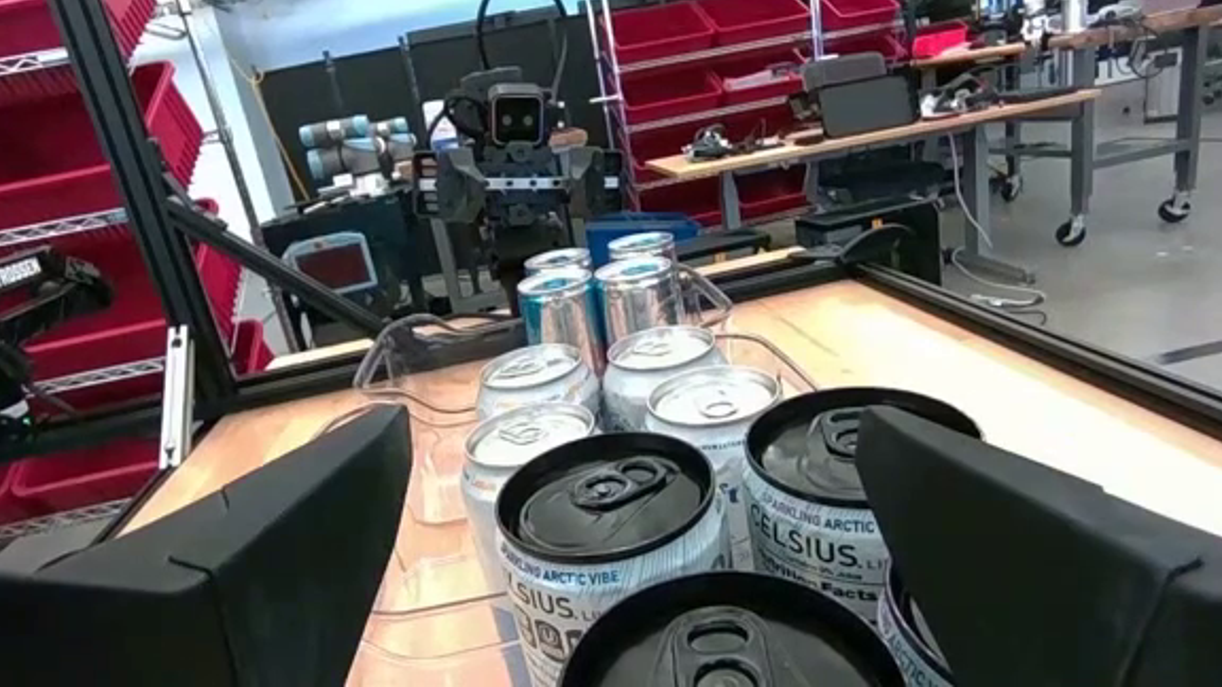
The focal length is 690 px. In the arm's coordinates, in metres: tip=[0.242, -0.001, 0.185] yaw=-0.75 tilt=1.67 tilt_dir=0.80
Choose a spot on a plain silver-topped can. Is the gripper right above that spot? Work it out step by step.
Plain silver-topped can: at (660, 350)
Going straight down, the gripper lands at: (685, 656)
Gap right in the image ≈ 0.019 m (measured in the arm's xy plane; from this camera angle, the point appears left of the landing spot)
Gap up in the image ≈ 0.229 m
Image right, in the arm's axes = (cos(yaw), sin(yaw)) = (cos(-0.75), sin(-0.75)) = (0.732, -0.682)
Image up, in the arm's axes = (-sin(yaw), cos(yaw)) = (0.682, 0.732)
Move = gap right × image right + gap up × image up = 0.019 × (0.732, -0.682) + 0.229 × (0.682, 0.732) = (0.170, 0.155) m
Target = tip + move = (0.242, -0.001) + (0.170, 0.155) = (0.412, 0.154) m
Distance to move = √(0.170² + 0.155²) = 0.230 m
Lined up (within 0.02 m)? 0.230 ≥ 0.02, so no
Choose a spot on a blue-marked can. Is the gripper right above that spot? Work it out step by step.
Blue-marked can: at (556, 297)
Going straight down, the gripper lands at: (685, 656)
Gap right in the image ≈ -0.035 m
Gap up in the image ≈ 0.340 m
Image right, in the arm's axes = (cos(yaw), sin(yaw)) = (cos(-0.75), sin(-0.75)) = (0.732, -0.682)
Image up, in the arm's axes = (-sin(yaw), cos(yaw)) = (0.682, 0.732)
Move = gap right × image right + gap up × image up = -0.035 × (0.732, -0.682) + 0.340 × (0.682, 0.732) = (0.206, 0.273) m
Target = tip + move = (0.242, -0.001) + (0.206, 0.273) = (0.448, 0.272) m
Distance to move = √(0.206² + 0.273²) = 0.342 m
Lined up (within 0.02 m)? 0.342 ≥ 0.02, so no
